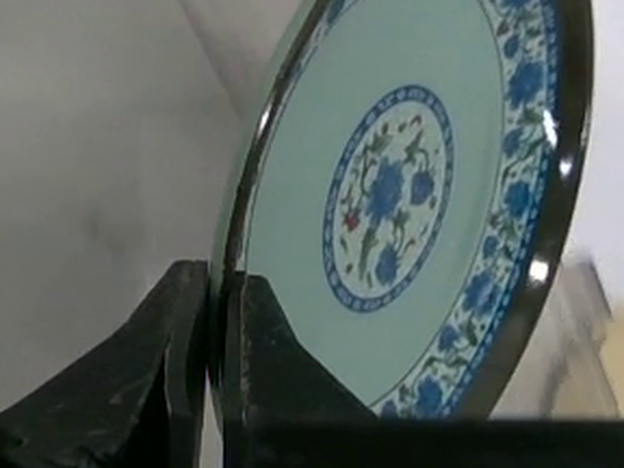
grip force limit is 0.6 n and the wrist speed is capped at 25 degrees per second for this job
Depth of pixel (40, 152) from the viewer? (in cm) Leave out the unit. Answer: 34.0
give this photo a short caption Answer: gripper holding a floral-patterned plate
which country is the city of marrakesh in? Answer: morocco
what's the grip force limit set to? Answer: 0.6 n
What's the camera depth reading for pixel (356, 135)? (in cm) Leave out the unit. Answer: 17.9
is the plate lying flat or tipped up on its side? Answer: it's tipped up at a steep angle, with its edge between the gripper's jaws.
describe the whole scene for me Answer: a dark two-jawed gripper has hold of the edge of a round pale green plate with blue flowers in the middle and around the rim. the plate has a shiny dark edge, and behind it is a plain greyish surface with some blurry, lighter shapes off to the right.
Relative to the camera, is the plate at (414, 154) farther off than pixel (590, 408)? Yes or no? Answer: no
